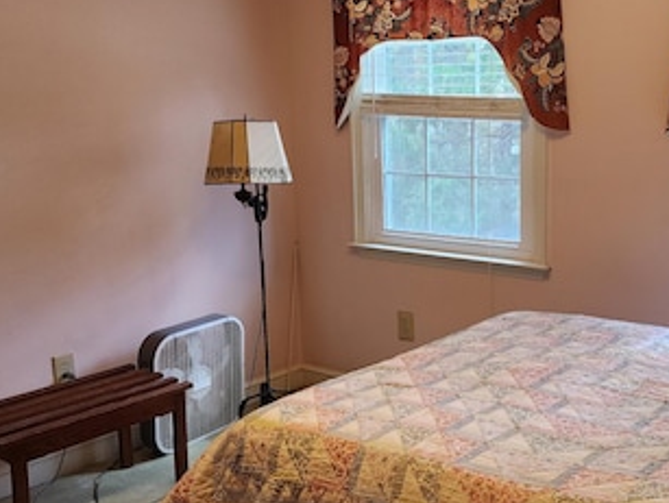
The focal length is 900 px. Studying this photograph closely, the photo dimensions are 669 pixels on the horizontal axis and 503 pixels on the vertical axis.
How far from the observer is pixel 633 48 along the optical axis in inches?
127

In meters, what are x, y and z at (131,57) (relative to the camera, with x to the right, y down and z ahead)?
(-0.82, -0.79, 3.82)

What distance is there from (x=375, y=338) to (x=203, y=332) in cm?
85

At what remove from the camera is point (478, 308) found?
12.8 feet

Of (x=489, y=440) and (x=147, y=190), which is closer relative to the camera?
(x=489, y=440)

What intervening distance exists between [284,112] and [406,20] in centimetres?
87

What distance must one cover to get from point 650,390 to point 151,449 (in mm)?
2319

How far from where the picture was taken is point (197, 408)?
3912 millimetres

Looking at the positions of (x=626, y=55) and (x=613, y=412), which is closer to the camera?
(x=613, y=412)

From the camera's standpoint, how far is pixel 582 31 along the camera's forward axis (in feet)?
11.0

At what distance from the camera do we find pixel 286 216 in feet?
14.8

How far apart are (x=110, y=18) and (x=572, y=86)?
1.85 metres

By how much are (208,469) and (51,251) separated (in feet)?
5.55

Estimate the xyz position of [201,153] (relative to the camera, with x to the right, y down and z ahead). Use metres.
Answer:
(-0.58, -0.44, 4.11)

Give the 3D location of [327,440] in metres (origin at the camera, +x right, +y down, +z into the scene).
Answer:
(-0.01, 0.43, 2.05)

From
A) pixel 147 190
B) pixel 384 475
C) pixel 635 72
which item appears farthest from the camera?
pixel 147 190

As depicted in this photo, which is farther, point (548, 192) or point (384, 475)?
point (548, 192)

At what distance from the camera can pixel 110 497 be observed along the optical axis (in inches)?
138

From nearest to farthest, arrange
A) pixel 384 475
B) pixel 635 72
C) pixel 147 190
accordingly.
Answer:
pixel 384 475, pixel 635 72, pixel 147 190

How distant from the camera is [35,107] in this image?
354 cm

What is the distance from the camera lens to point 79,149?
3680mm

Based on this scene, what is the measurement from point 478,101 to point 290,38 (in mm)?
1107

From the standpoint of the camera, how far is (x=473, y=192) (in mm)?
3874
